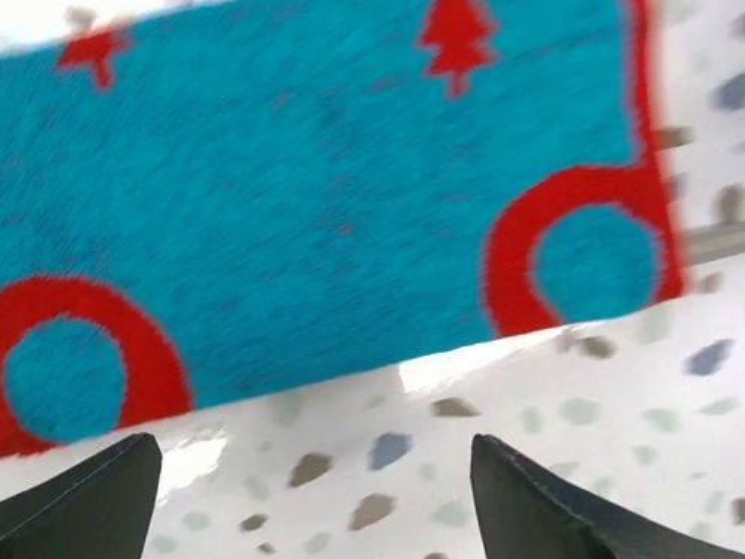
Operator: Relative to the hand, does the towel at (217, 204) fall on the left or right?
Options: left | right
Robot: left
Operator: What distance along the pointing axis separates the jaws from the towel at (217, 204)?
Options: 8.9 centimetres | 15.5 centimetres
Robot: 8.9 centimetres
